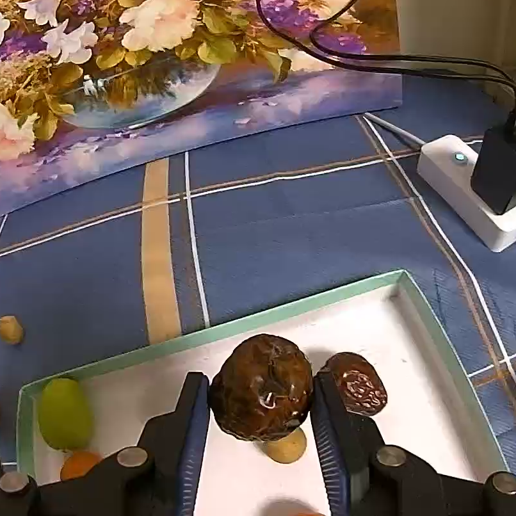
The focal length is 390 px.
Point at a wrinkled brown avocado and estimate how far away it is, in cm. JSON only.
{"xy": [258, 395], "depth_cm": 10.1}
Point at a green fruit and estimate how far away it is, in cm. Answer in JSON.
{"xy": [63, 413], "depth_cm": 22.2}
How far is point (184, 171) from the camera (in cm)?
37.9
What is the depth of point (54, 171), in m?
0.38
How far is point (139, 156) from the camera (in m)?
0.39
